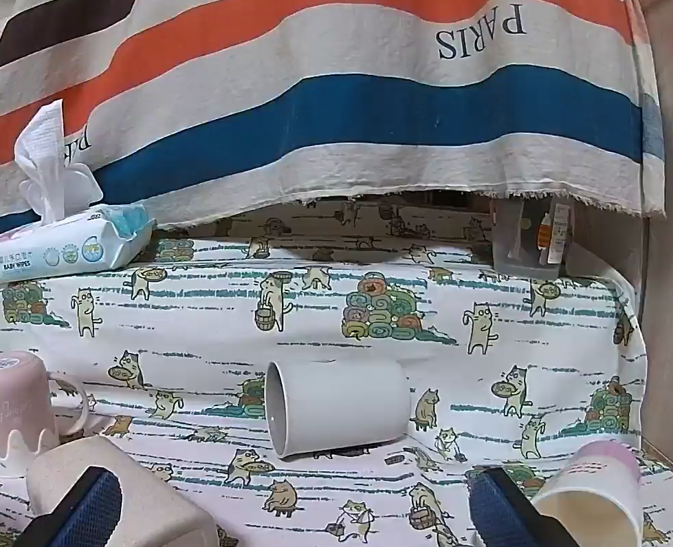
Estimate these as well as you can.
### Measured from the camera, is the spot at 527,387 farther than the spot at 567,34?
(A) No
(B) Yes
(B) Yes

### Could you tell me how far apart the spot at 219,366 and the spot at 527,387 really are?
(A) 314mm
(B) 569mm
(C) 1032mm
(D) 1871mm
(A) 314mm

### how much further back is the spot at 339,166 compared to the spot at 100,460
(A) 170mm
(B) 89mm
(A) 170mm

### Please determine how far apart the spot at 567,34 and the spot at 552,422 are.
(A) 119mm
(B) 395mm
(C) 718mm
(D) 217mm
(B) 395mm

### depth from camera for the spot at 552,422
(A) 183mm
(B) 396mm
(B) 396mm

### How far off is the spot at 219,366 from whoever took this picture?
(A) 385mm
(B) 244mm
(A) 385mm

